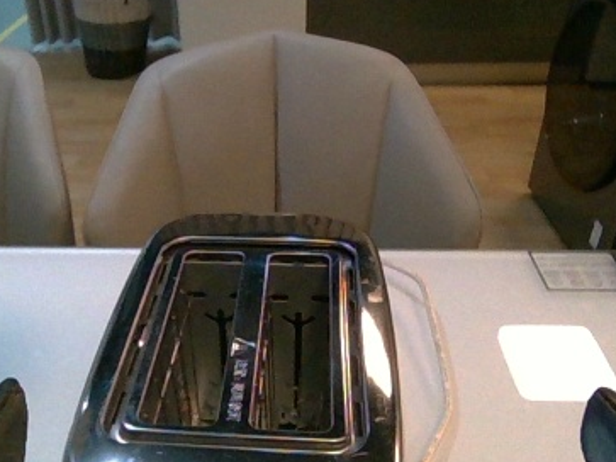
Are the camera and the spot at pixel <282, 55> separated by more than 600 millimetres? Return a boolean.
true
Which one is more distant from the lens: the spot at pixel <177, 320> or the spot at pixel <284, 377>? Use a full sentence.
For the spot at pixel <177, 320> versus the spot at pixel <284, 377>, the deeper object is the spot at pixel <284, 377>.
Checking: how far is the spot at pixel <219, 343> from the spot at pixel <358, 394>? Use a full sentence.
The distance of the spot at pixel <219, 343> from the spot at pixel <358, 394> is about 130 millimetres.
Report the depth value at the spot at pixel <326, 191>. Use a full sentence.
The spot at pixel <326, 191> lies at roughly 912 millimetres from the camera.
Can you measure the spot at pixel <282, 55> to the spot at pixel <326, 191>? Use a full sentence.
The direct distance between the spot at pixel <282, 55> and the spot at pixel <326, 191> works out to 188 millimetres.
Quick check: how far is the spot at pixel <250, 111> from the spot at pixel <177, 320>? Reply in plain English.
Straight-line distance, the spot at pixel <250, 111> to the spot at pixel <177, 320>: 561 millimetres.
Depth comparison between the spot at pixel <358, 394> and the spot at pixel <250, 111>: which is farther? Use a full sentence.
Between the spot at pixel <358, 394> and the spot at pixel <250, 111>, the more distant from the lens is the spot at pixel <250, 111>.
